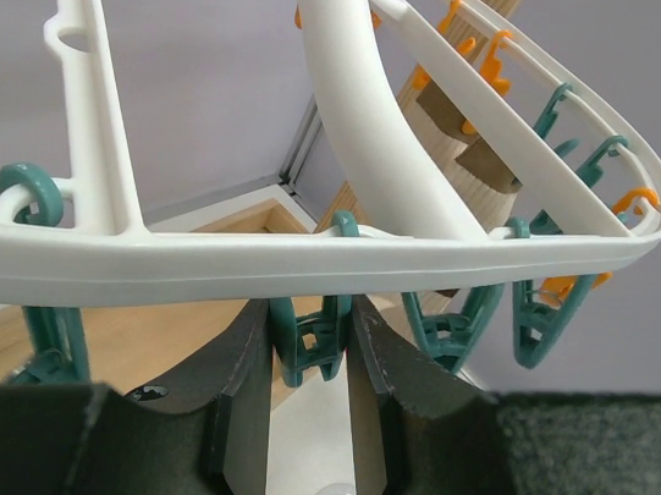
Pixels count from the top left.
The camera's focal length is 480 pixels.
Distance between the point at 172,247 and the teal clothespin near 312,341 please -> 6.1 cm
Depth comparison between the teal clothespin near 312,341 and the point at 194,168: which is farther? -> The point at 194,168
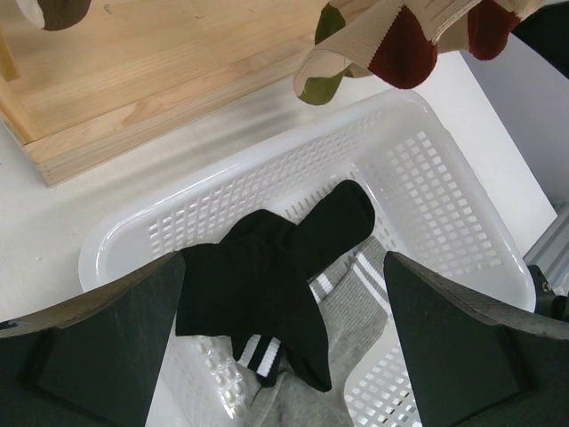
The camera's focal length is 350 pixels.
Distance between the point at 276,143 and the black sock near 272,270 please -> 11.6 cm
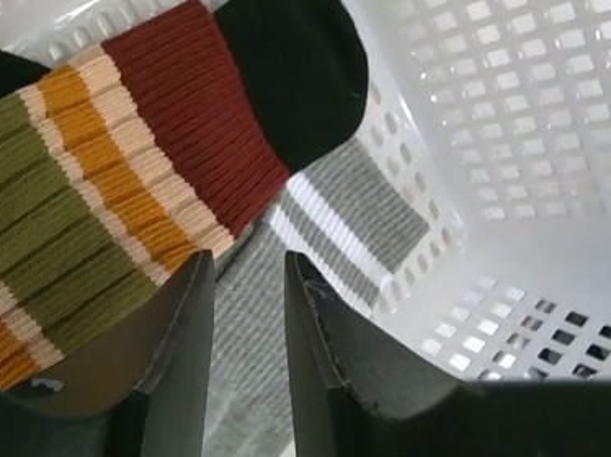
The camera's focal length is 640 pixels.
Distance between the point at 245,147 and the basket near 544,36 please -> 11.8 cm
